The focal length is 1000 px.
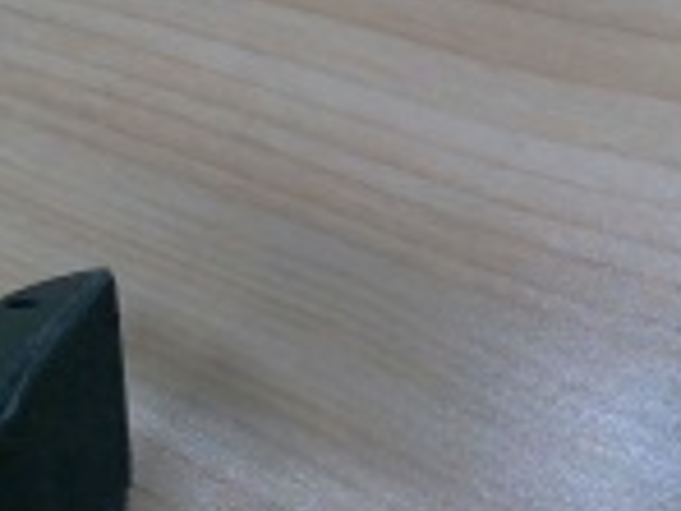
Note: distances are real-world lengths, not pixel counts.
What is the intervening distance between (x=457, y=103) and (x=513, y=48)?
12 mm

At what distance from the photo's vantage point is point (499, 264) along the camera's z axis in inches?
4.57

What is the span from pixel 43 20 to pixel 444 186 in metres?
0.06

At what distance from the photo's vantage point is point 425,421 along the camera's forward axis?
0.348ft

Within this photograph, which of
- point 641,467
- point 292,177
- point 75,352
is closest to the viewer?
point 75,352

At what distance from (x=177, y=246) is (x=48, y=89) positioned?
0.099 feet

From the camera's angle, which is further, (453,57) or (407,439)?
(453,57)

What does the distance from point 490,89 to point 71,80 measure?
54 mm

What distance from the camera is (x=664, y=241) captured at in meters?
0.12

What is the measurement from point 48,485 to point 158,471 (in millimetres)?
32

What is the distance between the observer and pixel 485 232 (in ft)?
0.39

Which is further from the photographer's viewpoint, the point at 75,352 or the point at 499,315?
the point at 499,315

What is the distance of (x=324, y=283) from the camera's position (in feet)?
0.38

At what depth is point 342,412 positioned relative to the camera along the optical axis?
0.11 m

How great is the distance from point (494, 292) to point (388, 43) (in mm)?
39

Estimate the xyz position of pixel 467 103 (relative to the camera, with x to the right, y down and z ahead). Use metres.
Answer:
(0.016, -0.019, 0.128)

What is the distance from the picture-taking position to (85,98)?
0.428 ft

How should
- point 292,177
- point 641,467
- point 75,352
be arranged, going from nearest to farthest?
point 75,352 < point 641,467 < point 292,177

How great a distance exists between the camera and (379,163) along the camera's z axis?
0.12 meters

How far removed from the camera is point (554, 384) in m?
0.11

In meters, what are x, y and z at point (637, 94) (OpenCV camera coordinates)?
(0.038, -0.021, 0.128)

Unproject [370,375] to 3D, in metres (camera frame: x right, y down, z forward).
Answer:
(0.003, 0.013, 0.109)

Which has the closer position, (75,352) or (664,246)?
(75,352)
